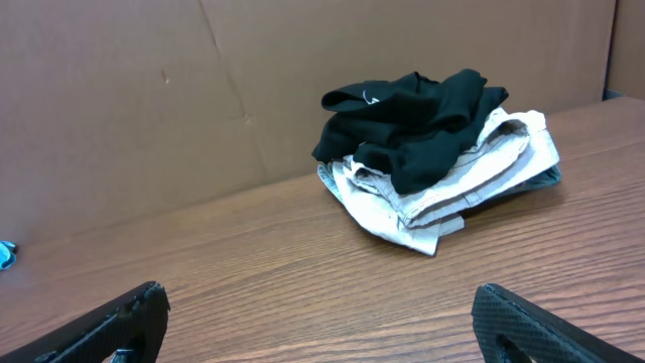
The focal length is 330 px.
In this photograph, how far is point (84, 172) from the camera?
2.027 feet

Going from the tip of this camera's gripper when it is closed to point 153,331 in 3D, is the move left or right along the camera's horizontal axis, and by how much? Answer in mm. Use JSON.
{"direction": "left", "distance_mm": 45}

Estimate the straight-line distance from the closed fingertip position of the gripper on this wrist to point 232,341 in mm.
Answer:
275

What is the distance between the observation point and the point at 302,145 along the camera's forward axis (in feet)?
2.043

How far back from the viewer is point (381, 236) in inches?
14.59

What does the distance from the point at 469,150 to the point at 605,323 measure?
19.3cm

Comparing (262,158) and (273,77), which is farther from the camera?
(262,158)

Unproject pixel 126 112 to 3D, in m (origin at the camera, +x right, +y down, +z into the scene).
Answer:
(-0.337, -0.119, 0.568)

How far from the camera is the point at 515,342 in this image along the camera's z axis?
7.6 centimetres

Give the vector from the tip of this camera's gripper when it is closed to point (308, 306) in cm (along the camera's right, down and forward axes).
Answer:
(-1.1, 9.6, 24.5)

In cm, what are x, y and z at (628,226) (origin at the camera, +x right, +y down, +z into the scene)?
(30.5, 4.6, 32.0)

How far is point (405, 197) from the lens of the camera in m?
0.358

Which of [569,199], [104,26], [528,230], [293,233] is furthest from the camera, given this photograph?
[104,26]

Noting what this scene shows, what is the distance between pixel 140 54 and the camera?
525mm

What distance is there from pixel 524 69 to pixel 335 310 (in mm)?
547

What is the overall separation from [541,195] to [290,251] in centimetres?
32.2

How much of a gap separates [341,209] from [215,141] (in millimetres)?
277

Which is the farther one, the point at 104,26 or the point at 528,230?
the point at 104,26

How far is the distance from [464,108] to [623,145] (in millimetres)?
261

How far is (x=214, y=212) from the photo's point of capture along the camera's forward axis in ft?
1.980

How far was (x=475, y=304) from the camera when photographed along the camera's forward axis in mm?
95

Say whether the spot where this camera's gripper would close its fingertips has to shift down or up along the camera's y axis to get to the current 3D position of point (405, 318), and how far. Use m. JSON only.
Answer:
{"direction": "down", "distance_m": 0.090}

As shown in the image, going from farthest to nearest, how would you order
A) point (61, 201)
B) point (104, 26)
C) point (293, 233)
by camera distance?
point (61, 201) > point (104, 26) > point (293, 233)

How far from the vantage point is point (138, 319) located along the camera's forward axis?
0.264 feet

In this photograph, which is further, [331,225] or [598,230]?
[331,225]

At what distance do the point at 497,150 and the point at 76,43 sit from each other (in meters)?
0.627

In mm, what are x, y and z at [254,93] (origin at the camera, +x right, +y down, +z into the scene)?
(-113, -151, 569)
